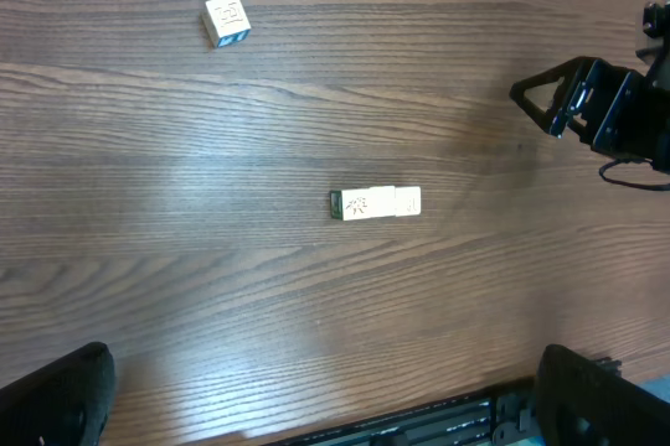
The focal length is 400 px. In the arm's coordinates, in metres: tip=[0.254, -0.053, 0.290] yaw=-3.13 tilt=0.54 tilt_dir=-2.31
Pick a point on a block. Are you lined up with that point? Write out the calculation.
Block: pixel (225, 19)
Where the gripper would land: (196, 237)
Gap right in the image ≈ 0.021 m
Gap up in the image ≈ 0.187 m
Image right, in the arm's axes = (cos(yaw), sin(yaw)) = (cos(-3.13), sin(-3.13)) = (-1.000, -0.012)
Image up, in the arm's axes = (-sin(yaw), cos(yaw)) = (0.012, -1.000)
Move = gap right * image right + gap up * image up = 0.021 * (-1.000, -0.012) + 0.187 * (0.012, -1.000) = (-0.019, -0.187) m
New position = tip + move = (0.254, -0.053) + (-0.019, -0.187) = (0.235, -0.240) m
Distance to move = sqrt((-0.019)^2 + (-0.187)^2) = 0.188 m
Lined up (within 0.02 m)? 0.188 >= 0.02, so no
